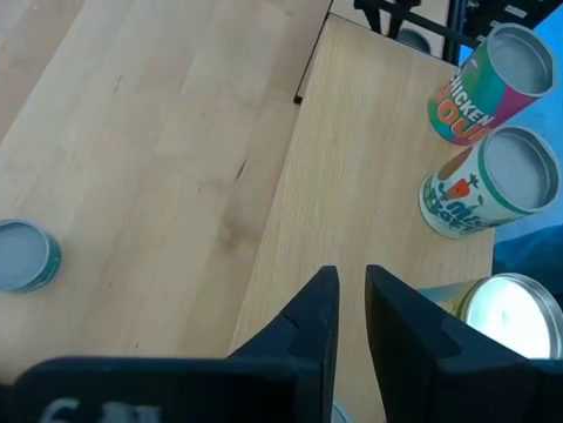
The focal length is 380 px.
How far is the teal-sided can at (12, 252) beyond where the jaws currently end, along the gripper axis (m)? Around 0.21 m forward.
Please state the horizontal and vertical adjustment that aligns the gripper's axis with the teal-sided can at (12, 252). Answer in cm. Move the gripper 28 cm to the left and 9 cm down.
